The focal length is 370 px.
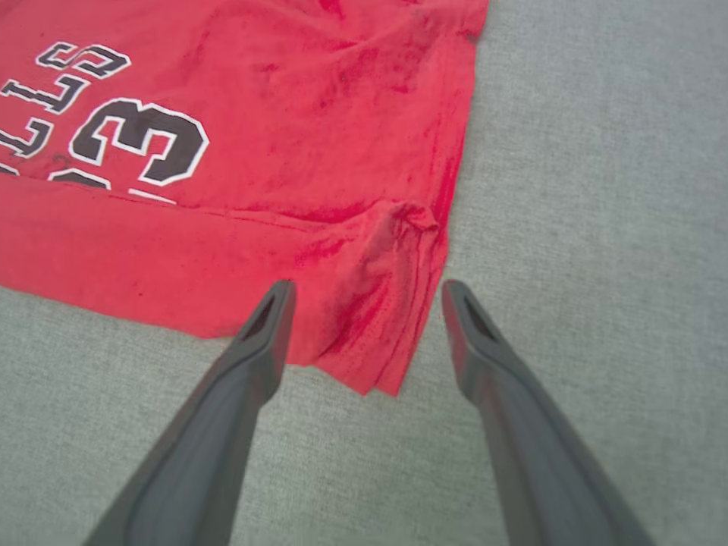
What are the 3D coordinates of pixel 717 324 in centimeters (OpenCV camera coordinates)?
(16.5, 2.4, 16.9)

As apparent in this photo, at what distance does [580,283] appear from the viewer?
0.176m

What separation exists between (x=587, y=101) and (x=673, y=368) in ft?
0.489

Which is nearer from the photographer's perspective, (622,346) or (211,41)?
(622,346)

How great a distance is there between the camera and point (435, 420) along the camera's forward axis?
16.4 centimetres

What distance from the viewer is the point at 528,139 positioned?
0.201 meters

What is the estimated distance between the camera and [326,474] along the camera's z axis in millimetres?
162

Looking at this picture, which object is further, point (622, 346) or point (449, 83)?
point (449, 83)

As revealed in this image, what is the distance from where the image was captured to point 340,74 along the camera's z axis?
0.668 ft

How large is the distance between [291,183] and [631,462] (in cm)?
20.0

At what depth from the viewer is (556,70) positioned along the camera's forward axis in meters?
0.217

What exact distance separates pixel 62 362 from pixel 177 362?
2.41 inches

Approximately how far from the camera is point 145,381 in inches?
6.96

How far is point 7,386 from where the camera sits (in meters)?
0.182

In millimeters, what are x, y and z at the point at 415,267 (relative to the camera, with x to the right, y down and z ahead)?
(24, -3, 176)

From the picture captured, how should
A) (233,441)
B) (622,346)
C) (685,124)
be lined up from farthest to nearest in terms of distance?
(685,124) > (622,346) > (233,441)

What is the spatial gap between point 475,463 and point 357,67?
0.208m

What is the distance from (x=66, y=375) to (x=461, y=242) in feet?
0.676

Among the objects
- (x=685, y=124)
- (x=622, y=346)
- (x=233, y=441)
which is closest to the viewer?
(x=233, y=441)

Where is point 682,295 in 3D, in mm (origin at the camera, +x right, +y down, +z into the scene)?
(152, 11, 173)

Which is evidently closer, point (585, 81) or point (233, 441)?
point (233, 441)

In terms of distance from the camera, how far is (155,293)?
0.596 ft

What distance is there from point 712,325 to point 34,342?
13.05 inches
